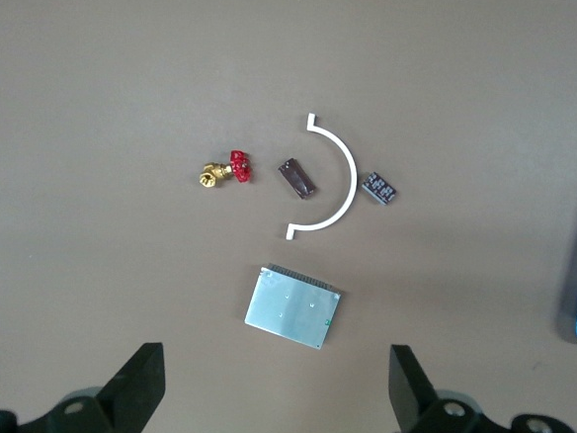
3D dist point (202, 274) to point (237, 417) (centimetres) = 26.8
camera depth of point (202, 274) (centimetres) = 65.5
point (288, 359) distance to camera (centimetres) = 65.6
